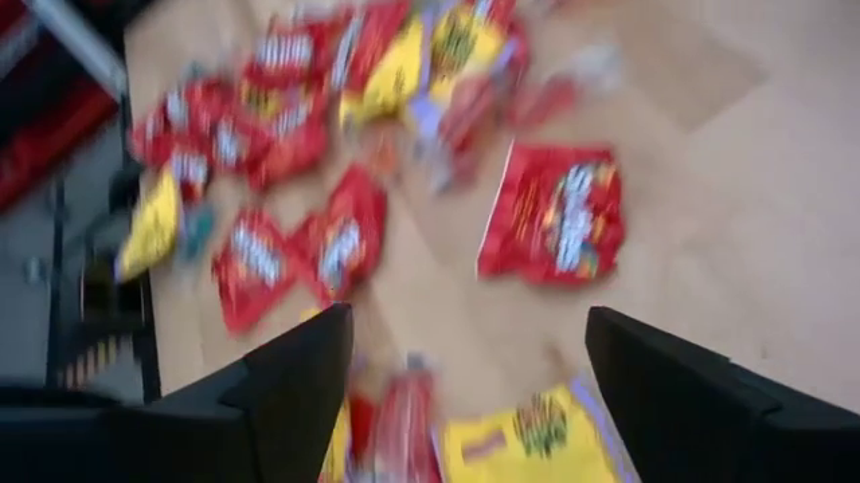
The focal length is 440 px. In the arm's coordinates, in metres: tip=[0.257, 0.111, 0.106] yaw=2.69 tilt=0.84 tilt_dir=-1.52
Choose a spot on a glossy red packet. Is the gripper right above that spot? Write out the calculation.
Glossy red packet: pixel (336, 240)
Going straight down, the gripper lands at: (567, 358)
Offset right in the image: about -0.130 m
Offset up in the image: about 0.076 m
Image right, in the arm's axes = (cos(yaw), sin(yaw)) = (cos(2.69), sin(2.69)) = (-0.900, 0.436)
Image up, in the arm's axes = (-sin(yaw), cos(yaw)) = (-0.436, -0.900)
Move = offset right * image right + offset up * image up = -0.130 * (-0.900, 0.436) + 0.076 * (-0.436, -0.900) = (0.084, -0.125) m
New position = tip + move = (0.257, 0.111) + (0.084, -0.125) = (0.341, -0.014) m
Length of the move = sqrt(0.084^2 + (-0.125)^2) = 0.151 m
Lined up (within 0.02 m)? 0.151 >= 0.02, so no
